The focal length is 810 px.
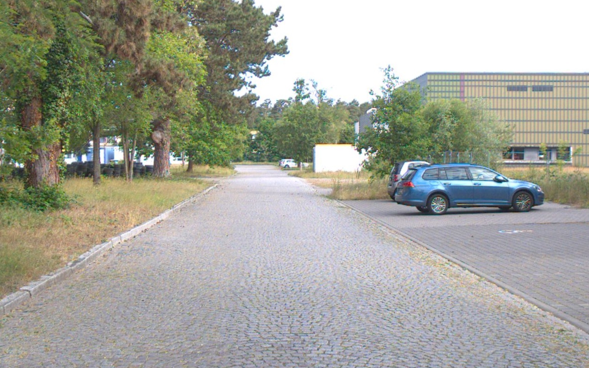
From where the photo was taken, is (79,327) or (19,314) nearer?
(79,327)

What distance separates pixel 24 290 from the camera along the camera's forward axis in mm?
9617

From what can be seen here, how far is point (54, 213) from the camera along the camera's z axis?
17716mm

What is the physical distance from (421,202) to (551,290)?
14.3 m

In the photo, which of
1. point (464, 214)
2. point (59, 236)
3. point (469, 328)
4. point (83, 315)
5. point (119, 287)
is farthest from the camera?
point (464, 214)

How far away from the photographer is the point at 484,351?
23.0ft

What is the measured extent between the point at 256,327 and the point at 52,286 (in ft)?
13.2

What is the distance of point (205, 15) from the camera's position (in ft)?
134

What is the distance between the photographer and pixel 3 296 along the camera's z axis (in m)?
9.13

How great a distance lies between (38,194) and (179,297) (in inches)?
397

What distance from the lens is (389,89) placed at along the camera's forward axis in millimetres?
35903

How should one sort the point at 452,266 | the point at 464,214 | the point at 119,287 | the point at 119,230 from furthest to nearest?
the point at 464,214 > the point at 119,230 > the point at 452,266 > the point at 119,287

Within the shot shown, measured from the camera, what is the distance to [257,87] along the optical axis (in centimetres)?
4901

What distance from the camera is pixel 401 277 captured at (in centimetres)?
1118

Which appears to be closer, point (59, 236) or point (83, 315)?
point (83, 315)

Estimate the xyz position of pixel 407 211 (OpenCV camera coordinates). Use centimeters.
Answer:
(369, 85, 2659)

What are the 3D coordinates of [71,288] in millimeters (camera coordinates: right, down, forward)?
(-2860, 1278, 10316)

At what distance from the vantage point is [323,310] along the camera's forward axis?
8.54 meters

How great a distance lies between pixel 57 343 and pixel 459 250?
9.75 meters

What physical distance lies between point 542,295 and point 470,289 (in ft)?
2.85

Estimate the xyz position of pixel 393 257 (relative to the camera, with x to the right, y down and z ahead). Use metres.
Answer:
(1.65, 1.16, 13.60)

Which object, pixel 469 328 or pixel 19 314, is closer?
pixel 469 328

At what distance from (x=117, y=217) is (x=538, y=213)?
12054 millimetres
